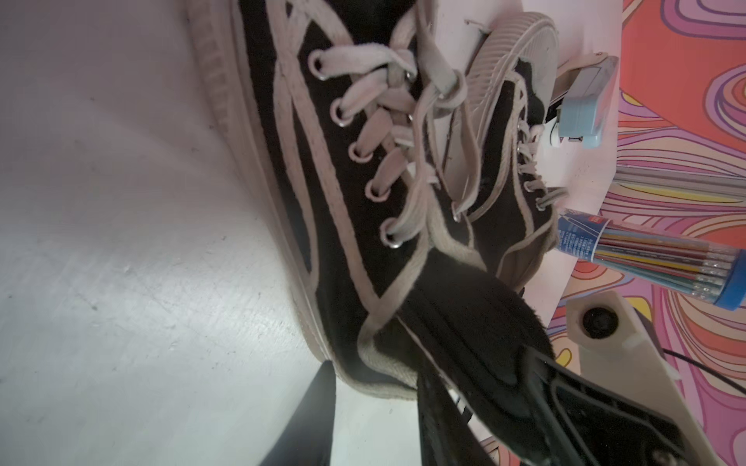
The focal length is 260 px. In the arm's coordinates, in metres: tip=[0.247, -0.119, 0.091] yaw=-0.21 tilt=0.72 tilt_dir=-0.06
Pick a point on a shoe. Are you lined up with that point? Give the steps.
Shoe: at (511, 75)
Spot straight below the gripper: (345, 347)
Error right in the image ≈ 0.154 m
Error up in the image ≈ 0.108 m
Image right, in the arm's axes = (cos(yaw), sin(yaw)) = (cos(-0.21), sin(-0.21)) = (0.978, -0.208)
Image up, in the arm's axes = (-sin(yaw), cos(yaw)) = (0.208, 0.978)
Move = error right × image right + error up × image up = 0.154 × (0.978, -0.208) + 0.108 × (0.208, 0.978) = (0.173, 0.074) m
New position = tip + move = (0.247, -0.119) + (0.173, 0.074) = (0.420, -0.045) m
Distance to move = √(0.173² + 0.074²) = 0.188 m
Lined up (within 0.02 m)? 0.188 ≥ 0.02, so no
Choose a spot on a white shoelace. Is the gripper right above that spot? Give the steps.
White shoelace: at (379, 94)
Spot straight below the gripper: (345, 347)
Error right in the image ≈ 0.024 m
Error up in the image ≈ 0.090 m
Image right, in the arm's axes = (cos(yaw), sin(yaw)) = (cos(-0.21), sin(-0.21)) = (0.978, -0.208)
Image up, in the arm's axes = (-sin(yaw), cos(yaw)) = (0.208, 0.978)
Move = error right × image right + error up × image up = 0.024 × (0.978, -0.208) + 0.090 × (0.208, 0.978) = (0.042, 0.083) m
New position = tip + move = (0.247, -0.119) + (0.042, 0.083) = (0.289, -0.036) m
Distance to move = √(0.042² + 0.083²) = 0.093 m
Lined up (within 0.02 m)? 0.093 ≥ 0.02, so no
